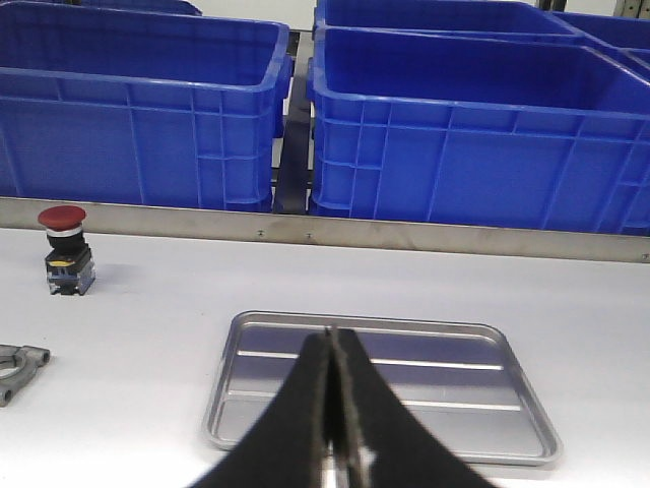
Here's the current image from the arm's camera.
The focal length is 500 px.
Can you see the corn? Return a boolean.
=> false
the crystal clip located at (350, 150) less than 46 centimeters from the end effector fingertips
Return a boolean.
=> not in frame
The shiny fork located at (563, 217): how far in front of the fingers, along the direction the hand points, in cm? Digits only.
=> shiny fork not found
